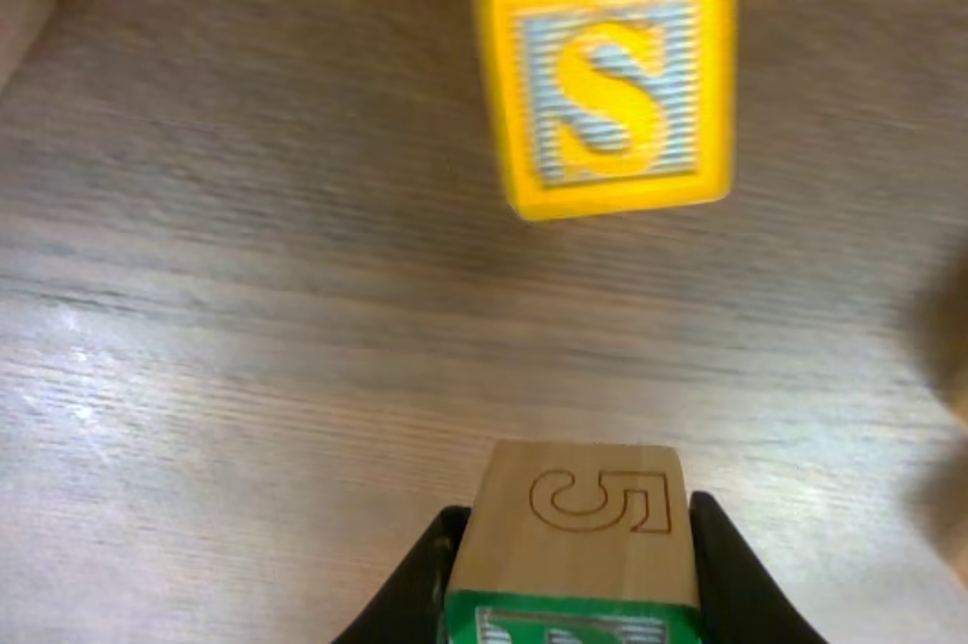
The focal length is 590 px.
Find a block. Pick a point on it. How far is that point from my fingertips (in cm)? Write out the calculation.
Where the fingertips would meet: at (559, 537), depth ≈ 9.5 cm
Block: at (574, 575), depth ≈ 7.1 cm
Forward = object depth - fingertip depth = 7.1 - 9.5 = -2.4 cm
Right of the fingertips ≈ 0.2 cm
Down from the fingertips ≈ -0.4 cm
Distance = sqrt(forward^2 + right^2 + down^2) = sqrt((-2.4)^2 + 0.2^2 + (-0.4)^2) = 2.4 cm
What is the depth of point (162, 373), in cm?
13.0
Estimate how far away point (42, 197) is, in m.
0.111
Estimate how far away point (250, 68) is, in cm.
10.1
